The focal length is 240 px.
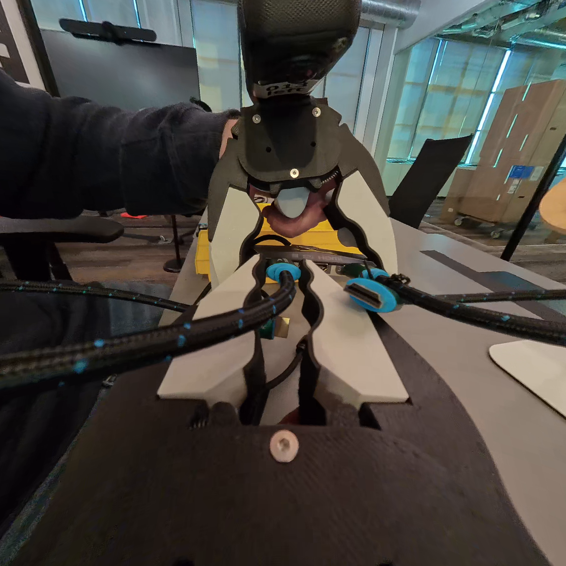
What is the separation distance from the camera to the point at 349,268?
6.43 inches

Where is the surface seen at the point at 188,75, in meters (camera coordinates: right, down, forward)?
(-1.115, -2.444, 2.794)

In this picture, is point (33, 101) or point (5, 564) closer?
point (5, 564)

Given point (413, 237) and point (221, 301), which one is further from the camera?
point (413, 237)

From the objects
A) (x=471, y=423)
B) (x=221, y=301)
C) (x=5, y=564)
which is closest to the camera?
(x=471, y=423)

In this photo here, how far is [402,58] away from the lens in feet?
13.500

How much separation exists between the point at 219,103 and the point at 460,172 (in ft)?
13.422

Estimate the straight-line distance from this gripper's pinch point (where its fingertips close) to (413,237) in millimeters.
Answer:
717

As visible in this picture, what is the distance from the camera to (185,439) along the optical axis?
0.050 metres

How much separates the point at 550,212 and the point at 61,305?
0.577m

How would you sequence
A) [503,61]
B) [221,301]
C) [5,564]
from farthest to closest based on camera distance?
[503,61] → [5,564] → [221,301]

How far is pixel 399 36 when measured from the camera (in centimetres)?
394.4

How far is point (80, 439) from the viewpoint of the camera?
0.055 meters

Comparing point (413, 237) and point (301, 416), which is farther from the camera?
point (413, 237)

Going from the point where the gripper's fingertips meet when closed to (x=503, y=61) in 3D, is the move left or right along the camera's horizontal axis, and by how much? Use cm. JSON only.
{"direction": "right", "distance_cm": 407.8}

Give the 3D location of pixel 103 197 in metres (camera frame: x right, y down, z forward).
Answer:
(-0.225, -0.107, 0.298)

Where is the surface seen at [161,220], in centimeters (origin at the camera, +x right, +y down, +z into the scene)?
(-161.7, -83.5, 315.0)

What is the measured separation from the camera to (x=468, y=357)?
0.293 meters

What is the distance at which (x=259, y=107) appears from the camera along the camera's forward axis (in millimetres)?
158

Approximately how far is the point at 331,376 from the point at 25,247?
22.77 inches

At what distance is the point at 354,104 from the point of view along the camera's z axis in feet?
15.082

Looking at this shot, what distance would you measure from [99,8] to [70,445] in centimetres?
547.1

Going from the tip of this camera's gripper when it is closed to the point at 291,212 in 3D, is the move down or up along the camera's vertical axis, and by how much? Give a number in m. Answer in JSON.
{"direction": "up", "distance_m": 0.043}

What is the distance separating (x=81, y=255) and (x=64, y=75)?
2229 mm

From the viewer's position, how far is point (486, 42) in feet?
13.573

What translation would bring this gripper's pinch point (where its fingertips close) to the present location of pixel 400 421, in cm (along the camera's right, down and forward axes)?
(2.8, 4.9, -9.5)

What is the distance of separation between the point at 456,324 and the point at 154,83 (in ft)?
12.575
